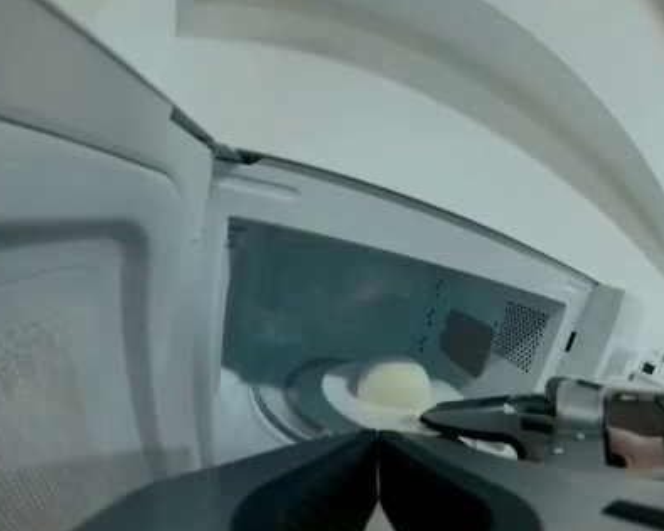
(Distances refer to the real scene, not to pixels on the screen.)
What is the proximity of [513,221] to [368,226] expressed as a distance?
0.569 metres

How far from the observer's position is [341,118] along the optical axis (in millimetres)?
459

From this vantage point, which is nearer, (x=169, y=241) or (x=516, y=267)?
(x=169, y=241)

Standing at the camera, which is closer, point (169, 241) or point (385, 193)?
point (169, 241)

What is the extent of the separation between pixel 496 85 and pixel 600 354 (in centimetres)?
63.9

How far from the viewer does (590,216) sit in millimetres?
557

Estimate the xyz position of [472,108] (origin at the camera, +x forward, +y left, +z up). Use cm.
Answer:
(48.4, -29.6, 36.7)

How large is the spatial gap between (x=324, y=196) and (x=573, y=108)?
0.761m

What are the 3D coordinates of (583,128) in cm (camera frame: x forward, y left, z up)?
(46.6, -65.9, 41.8)

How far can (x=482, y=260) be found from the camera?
0.153 metres

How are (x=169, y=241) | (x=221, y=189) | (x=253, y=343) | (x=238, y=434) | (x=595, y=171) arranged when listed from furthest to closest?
(x=595, y=171) > (x=253, y=343) > (x=238, y=434) > (x=221, y=189) > (x=169, y=241)

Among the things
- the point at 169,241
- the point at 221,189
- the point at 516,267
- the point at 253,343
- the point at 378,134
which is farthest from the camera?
the point at 378,134

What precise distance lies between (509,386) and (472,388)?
61 mm

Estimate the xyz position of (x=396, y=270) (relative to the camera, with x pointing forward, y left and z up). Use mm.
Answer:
(418, -108, -7)

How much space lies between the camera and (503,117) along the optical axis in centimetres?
49.3

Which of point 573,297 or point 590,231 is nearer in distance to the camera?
point 573,297

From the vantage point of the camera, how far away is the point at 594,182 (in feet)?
1.793

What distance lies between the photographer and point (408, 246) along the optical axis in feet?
0.476

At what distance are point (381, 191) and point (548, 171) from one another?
0.696 m

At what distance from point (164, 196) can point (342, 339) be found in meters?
0.373

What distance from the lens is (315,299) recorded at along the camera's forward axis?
1.340ft

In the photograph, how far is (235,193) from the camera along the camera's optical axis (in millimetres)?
129

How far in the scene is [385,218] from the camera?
140 mm
